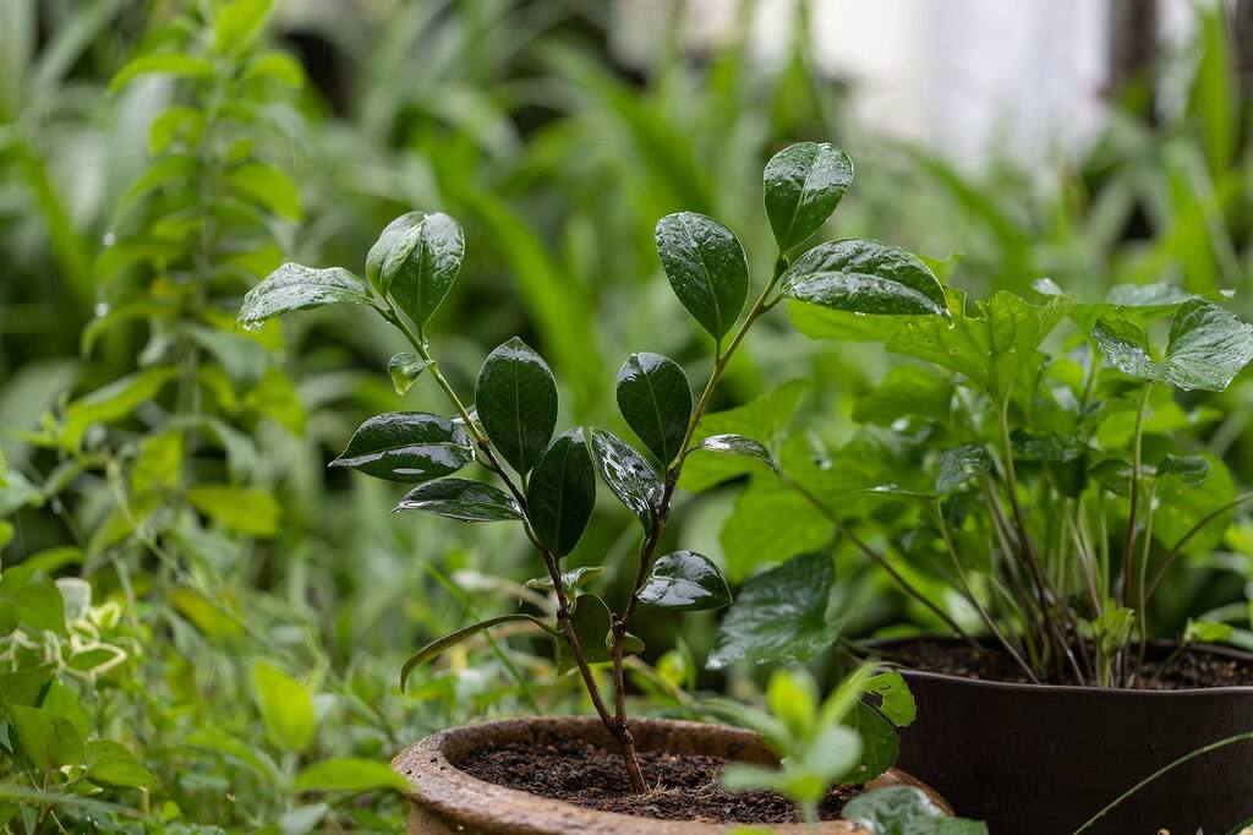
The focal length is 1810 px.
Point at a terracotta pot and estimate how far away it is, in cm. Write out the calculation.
Location: (542, 814)
Endpoints: (400, 773), (937, 795)
Apparent size = sqrt((937 - 400)^2 + (795 - 773)^2) = 537 px
True size ≈ 20.9 cm
Distance from the camera = focal length * true size / apparent size = 1810 * 20.9 / 537 = 70.4 cm
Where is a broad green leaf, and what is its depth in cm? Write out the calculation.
Location: (983, 338)
Endpoints: (888, 350), (1065, 314)
Apparent size = sqrt((1065 - 888)^2 + (350 - 314)^2) = 181 px
True size ≈ 7.5 cm
Distance from the camera = focal length * true size / apparent size = 1810 * 7.5 / 181 = 75.0 cm
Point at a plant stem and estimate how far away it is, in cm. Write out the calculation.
Location: (540, 546)
Endpoints: (389, 303), (645, 787)
Apparent size = sqrt((645 - 389)^2 + (787 - 303)^2) = 548 px
True size ≈ 22.1 cm
Distance from the camera = focal length * true size / apparent size = 1810 * 22.1 / 548 = 73.0 cm
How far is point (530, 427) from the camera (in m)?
0.730
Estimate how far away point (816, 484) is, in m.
0.884
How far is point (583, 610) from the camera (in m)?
0.747
